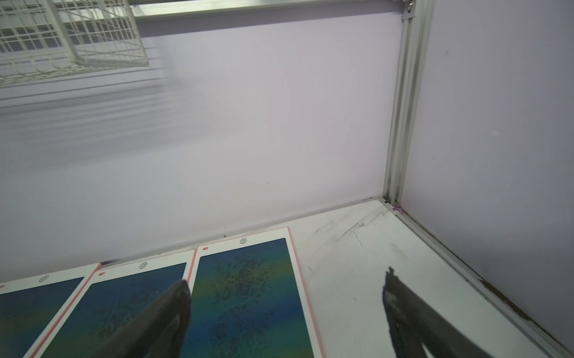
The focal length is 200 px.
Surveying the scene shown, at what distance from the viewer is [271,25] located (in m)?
0.34

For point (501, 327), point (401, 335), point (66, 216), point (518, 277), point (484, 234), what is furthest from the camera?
point (66, 216)

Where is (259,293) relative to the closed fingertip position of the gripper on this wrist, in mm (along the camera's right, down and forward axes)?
(-39, 123, 222)

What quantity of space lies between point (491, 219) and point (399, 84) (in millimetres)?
269

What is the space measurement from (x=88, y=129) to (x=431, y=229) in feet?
2.18

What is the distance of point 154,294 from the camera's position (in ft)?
1.09

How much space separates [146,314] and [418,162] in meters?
0.49

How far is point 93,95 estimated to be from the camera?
322mm

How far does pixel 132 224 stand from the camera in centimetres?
41.6

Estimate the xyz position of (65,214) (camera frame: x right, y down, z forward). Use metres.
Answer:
(-0.413, 0.071, 0.382)

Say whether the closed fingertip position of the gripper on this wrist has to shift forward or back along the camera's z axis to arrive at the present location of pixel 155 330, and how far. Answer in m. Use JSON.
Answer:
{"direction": "back", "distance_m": 0.023}

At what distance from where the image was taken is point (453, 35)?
0.31 m

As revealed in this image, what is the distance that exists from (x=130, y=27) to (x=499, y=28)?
19.03 inches

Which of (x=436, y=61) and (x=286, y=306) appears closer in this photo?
(x=286, y=306)

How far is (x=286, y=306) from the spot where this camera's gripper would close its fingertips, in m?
0.24

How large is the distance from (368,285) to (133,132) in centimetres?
45.9

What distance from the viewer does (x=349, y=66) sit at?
389 mm

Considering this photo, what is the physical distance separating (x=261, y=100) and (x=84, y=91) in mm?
280

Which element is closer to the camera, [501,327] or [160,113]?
[501,327]

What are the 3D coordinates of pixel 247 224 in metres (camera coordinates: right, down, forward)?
(-0.083, 0.109, 0.475)

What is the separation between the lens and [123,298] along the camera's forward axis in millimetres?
333

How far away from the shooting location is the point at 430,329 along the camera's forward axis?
65 mm

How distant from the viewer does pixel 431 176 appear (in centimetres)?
40.1

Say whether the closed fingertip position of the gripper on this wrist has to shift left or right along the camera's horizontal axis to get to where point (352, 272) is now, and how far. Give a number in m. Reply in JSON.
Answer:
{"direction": "right", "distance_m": 0.114}

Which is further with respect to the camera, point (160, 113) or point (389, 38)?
point (389, 38)

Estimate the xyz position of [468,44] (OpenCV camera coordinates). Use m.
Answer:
(0.270, -0.177, 0.293)

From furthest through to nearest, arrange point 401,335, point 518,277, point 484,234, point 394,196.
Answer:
point 394,196, point 484,234, point 518,277, point 401,335
